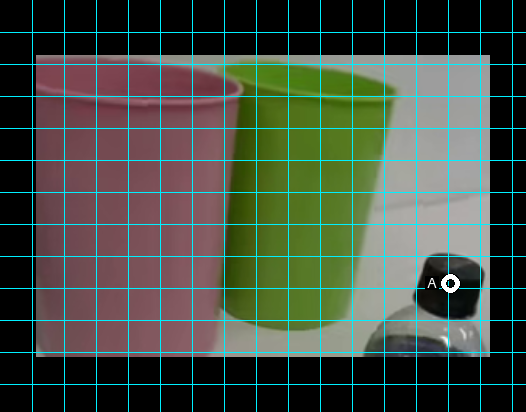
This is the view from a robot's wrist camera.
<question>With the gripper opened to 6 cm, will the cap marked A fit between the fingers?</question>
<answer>yes</answer>
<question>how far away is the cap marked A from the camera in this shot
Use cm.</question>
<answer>Approximately 26.6 cm.</answer>
